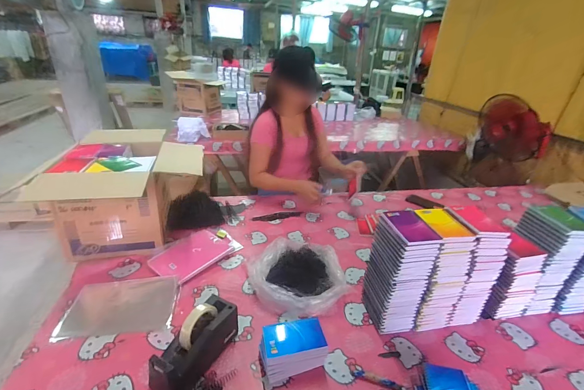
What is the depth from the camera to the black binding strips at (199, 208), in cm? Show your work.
Opposite edges: (166, 223), (224, 214)
True size across the view ≈ 23.1 cm
Apparent size = √((224 − 166)² + (223 − 214)²) = 59 px
Focal length ≈ 300 px
Distance from the camera = focal length × true size / apparent size = 300 × 23.1 / 59 = 117.5 cm
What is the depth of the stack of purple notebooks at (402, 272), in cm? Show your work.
Opposite edges: (415, 211), (377, 330)
True size across the view ≈ 31.8 cm
Apparent size = √((415 − 377)² + (330 − 211)²) = 125 px
Distance from the camera = focal length × true size / apparent size = 300 × 31.8 / 125 = 76.3 cm
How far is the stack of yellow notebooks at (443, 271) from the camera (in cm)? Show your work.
Opposite edges: (440, 208), (440, 328)
True size across the view ≈ 31.5 cm
Apparent size = 328 − 208 = 120 px
Distance from the camera = focal length × true size / apparent size = 300 × 31.5 / 120 = 78.8 cm
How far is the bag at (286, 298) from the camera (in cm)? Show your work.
Opposite edges: (248, 279), (345, 279)
True size across the view ≈ 29.0 cm
Apparent size = 345 − 248 = 97 px
Distance from the camera = focal length × true size / apparent size = 300 × 29.0 / 97 = 89.7 cm
